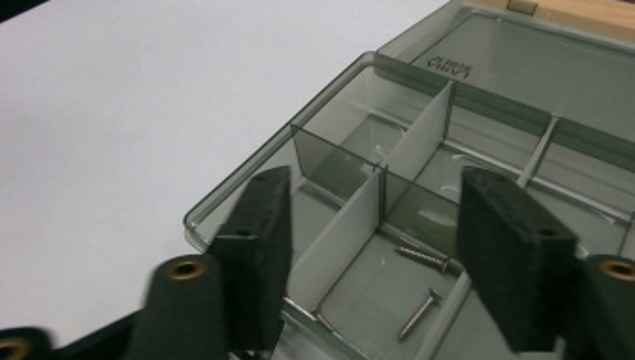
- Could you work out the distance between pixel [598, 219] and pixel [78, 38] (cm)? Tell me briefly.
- About 38.2 centimeters.
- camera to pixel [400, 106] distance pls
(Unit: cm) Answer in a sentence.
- Its depth is about 23.9 centimeters.
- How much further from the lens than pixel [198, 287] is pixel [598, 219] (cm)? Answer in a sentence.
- My estimate is 11.7 centimeters.
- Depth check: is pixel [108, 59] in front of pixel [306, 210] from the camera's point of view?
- no
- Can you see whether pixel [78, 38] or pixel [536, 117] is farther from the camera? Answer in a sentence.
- I think pixel [78, 38].
